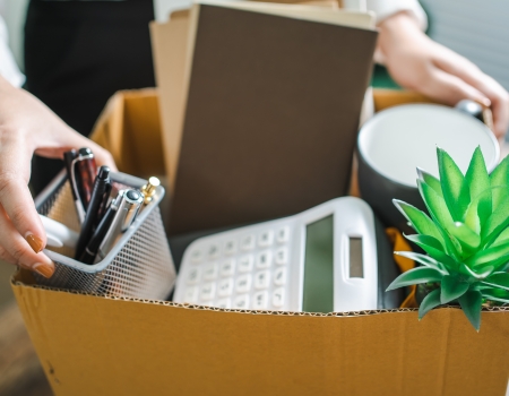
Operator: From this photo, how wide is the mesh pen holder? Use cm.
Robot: 8.3 centimeters
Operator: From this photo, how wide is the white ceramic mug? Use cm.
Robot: 10.0 centimeters
